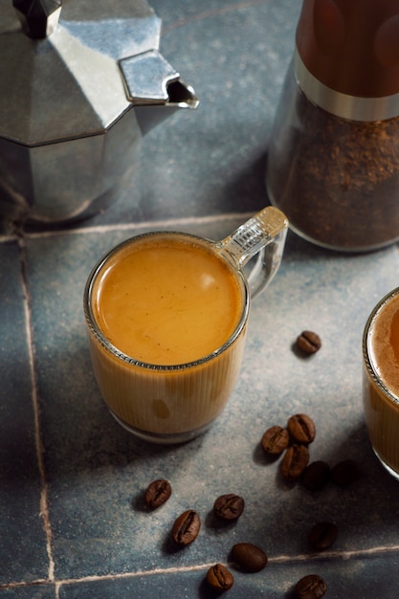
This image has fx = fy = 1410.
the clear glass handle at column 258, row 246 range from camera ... 18.5 in.
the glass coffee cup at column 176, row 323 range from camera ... 18.0 in.
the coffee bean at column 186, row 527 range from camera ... 18.3 in.
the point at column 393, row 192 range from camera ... 20.3 in.
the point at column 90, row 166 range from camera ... 20.1 in.
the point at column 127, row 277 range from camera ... 18.5 in.
